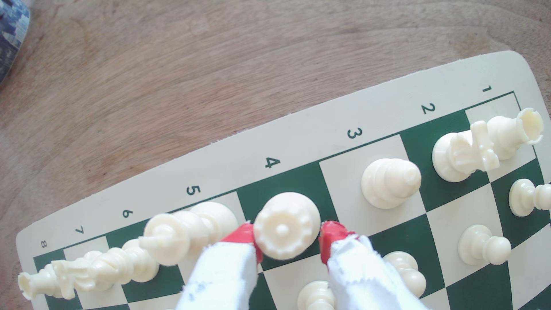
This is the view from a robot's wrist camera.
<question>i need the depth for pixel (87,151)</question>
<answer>The range from the camera to pixel (87,151) is 6.5 inches.</answer>
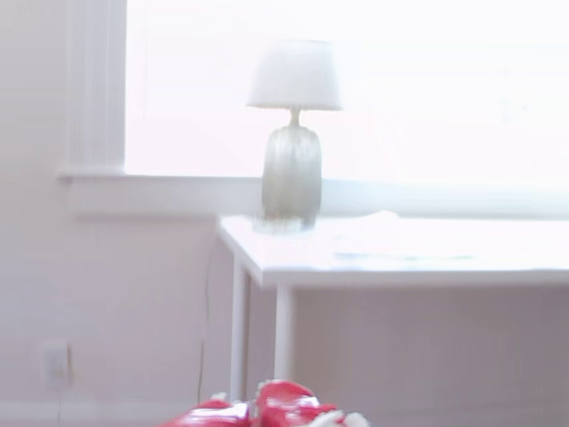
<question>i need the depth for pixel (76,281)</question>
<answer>The range from the camera to pixel (76,281) is 75.4 inches.</answer>
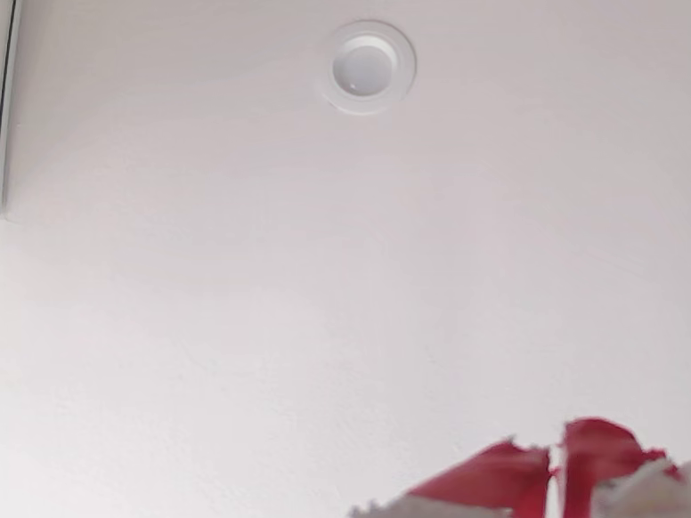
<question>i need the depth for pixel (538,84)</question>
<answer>The range from the camera to pixel (538,84) is 61.9 inches.</answer>
